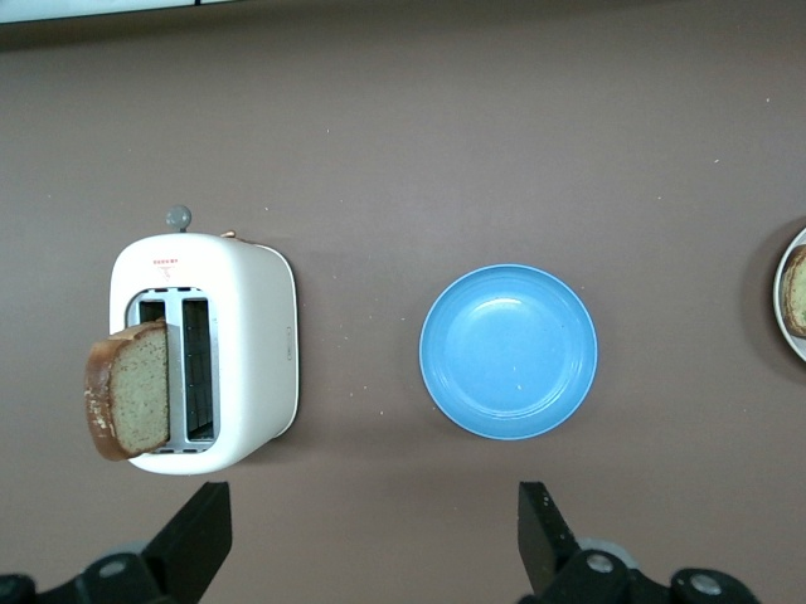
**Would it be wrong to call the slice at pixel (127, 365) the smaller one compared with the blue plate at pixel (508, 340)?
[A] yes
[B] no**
B

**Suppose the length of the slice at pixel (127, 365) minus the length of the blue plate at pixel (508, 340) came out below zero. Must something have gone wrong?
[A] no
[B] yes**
A

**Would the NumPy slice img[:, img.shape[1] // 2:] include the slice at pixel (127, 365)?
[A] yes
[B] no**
B

